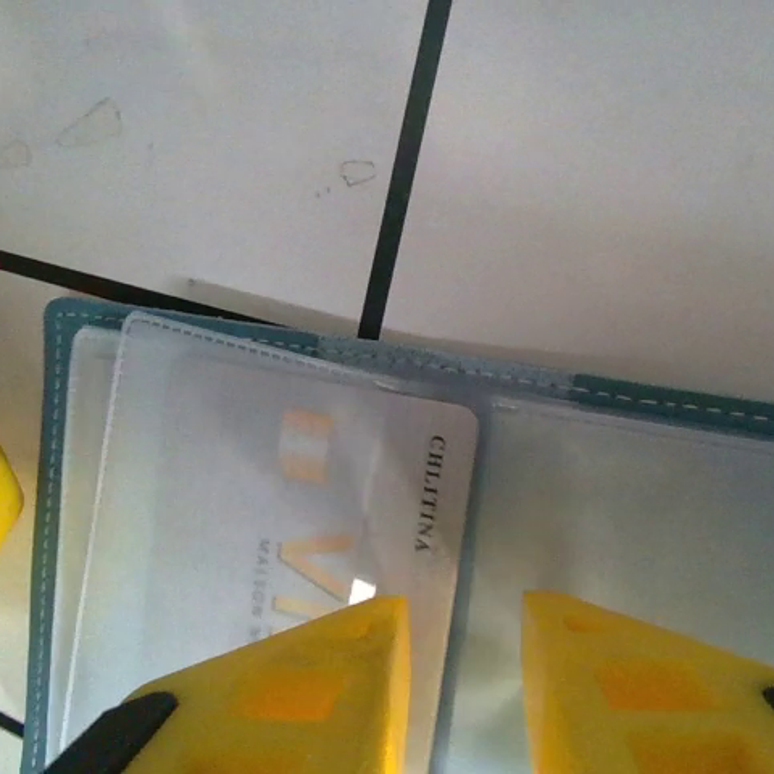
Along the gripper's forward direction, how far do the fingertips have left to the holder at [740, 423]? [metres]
0.012 metres
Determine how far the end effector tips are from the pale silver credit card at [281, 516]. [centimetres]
3.5 centimetres
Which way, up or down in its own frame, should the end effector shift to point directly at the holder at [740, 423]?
up
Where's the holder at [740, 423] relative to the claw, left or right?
right
